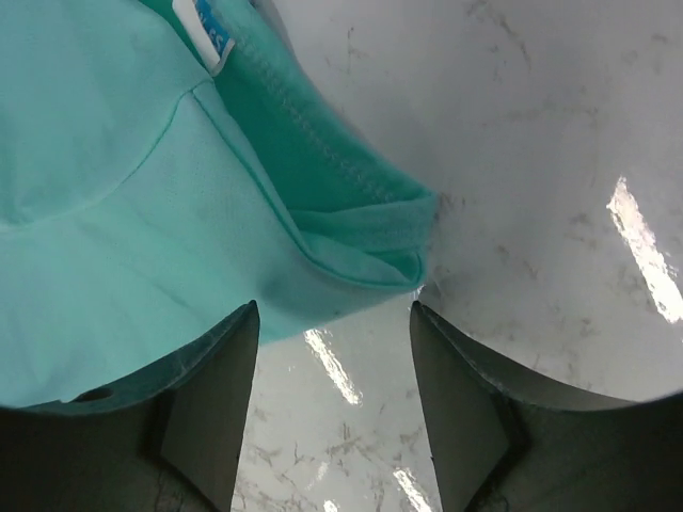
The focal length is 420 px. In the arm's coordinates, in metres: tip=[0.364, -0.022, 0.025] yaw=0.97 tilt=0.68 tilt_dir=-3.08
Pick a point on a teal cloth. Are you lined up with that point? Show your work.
Teal cloth: at (172, 194)
Spot straight below the gripper: (334, 314)
Error right in the picture: about -0.065 m
Error up in the picture: about 0.039 m
Picture right, in the arm's axes = (cos(yaw), sin(yaw)) = (cos(0.97), sin(0.97)) = (0.565, 0.825)
Picture up, in the arm's axes = (-sin(yaw), cos(yaw)) = (-0.825, 0.565)
Move = error right * picture right + error up * picture up = -0.065 * (0.565, 0.825) + 0.039 * (-0.825, 0.565) = (-0.069, -0.032) m
Goal = tip + move = (0.364, -0.022) + (-0.069, -0.032) = (0.295, -0.054) m
Length of the move = sqrt((-0.069)^2 + (-0.032)^2) = 0.076 m
Lined up (within 0.02 m)? 0.076 >= 0.02, so no
